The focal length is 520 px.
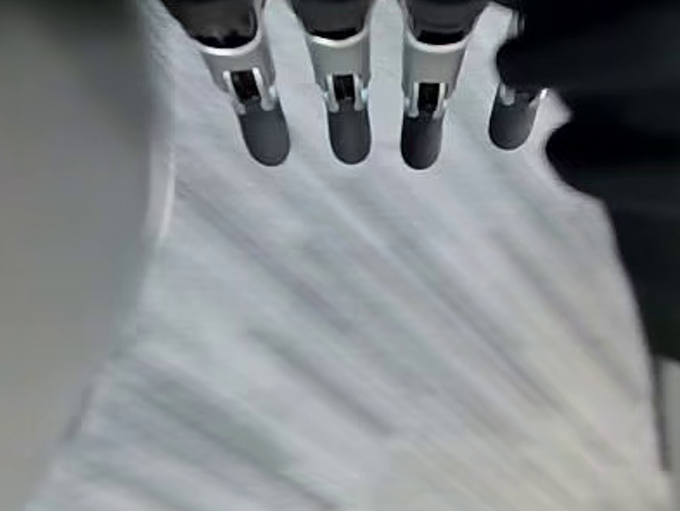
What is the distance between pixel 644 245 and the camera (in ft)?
0.21

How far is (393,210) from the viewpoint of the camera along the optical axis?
679mm

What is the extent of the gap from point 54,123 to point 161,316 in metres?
0.51

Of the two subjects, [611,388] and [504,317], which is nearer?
[504,317]

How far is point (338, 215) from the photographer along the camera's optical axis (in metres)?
0.66

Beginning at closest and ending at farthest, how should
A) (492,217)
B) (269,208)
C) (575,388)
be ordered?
(269,208) → (492,217) → (575,388)

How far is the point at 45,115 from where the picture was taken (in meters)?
0.13

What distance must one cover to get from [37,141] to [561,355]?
0.85 metres

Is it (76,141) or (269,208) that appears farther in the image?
(269,208)

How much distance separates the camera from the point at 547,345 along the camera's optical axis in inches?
32.32

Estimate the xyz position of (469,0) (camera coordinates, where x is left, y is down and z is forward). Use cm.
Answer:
(-2.2, -4.2, 8.5)

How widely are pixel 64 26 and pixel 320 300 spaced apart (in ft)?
1.81

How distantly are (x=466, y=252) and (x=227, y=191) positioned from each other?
1.107ft

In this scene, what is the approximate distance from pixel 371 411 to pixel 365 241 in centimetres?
23.6

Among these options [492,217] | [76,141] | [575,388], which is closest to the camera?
[76,141]

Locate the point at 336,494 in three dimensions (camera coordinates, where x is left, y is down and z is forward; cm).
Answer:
(0.3, 32.5, 72.8)

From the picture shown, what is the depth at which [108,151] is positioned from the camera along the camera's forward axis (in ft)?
0.49

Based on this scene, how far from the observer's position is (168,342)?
0.62 m

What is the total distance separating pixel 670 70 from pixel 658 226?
0.02 meters

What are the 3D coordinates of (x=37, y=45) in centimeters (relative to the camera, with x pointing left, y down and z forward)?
(6.9, -4.8, 12.4)

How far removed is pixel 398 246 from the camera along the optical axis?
0.69 m

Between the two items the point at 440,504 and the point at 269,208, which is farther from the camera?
the point at 440,504

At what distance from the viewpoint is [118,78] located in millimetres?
149
